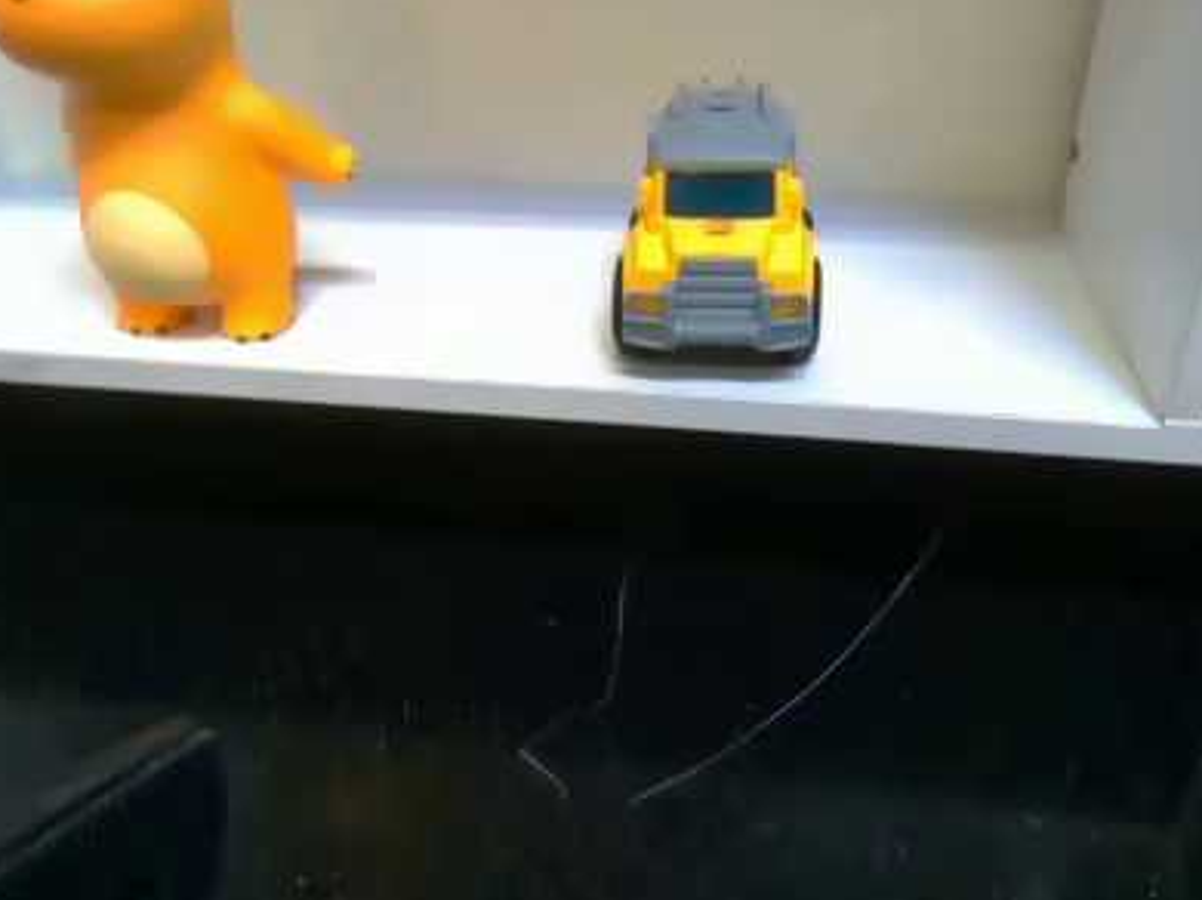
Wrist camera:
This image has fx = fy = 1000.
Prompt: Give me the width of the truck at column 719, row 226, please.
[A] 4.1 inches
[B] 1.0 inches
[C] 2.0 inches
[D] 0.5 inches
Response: C

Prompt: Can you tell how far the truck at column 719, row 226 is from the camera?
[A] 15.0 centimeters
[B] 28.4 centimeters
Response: B

